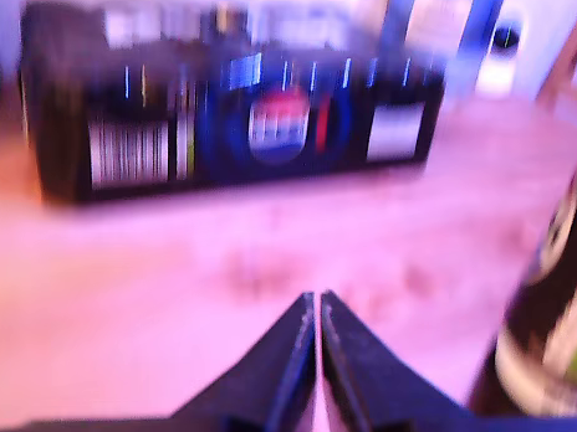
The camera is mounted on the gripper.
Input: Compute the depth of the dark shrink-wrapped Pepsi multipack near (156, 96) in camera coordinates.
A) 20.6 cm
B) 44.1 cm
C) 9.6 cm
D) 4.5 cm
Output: B
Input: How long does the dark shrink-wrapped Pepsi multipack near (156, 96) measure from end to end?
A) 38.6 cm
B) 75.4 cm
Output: A
